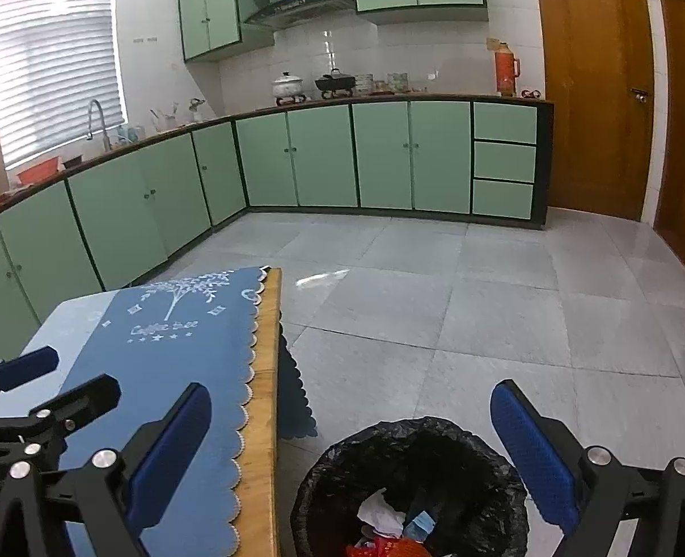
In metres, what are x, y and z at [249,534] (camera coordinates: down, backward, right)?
(0.221, -0.235, -0.083)

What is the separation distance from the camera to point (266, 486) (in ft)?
0.919

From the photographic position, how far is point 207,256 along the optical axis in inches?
79.85

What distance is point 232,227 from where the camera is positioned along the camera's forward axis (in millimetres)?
2403

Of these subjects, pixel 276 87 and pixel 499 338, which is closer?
pixel 499 338

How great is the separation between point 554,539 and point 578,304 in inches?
39.11

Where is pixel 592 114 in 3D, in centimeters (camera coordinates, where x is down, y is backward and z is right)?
(-114.3, -174.6, 171.9)

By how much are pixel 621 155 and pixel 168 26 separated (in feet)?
11.824

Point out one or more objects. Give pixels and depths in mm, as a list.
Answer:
- black-lined trash bin (410, 519): 558 mm

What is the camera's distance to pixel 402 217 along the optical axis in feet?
7.189

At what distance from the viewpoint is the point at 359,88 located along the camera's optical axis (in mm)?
1981

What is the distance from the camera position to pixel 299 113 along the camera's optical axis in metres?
2.080

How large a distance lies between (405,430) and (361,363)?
1.908 feet

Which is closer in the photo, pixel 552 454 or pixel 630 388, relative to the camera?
pixel 552 454

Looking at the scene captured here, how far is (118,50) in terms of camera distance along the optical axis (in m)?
1.695

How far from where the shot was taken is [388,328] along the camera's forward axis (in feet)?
4.108

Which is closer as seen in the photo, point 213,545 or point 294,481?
point 213,545

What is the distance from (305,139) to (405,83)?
2.428ft
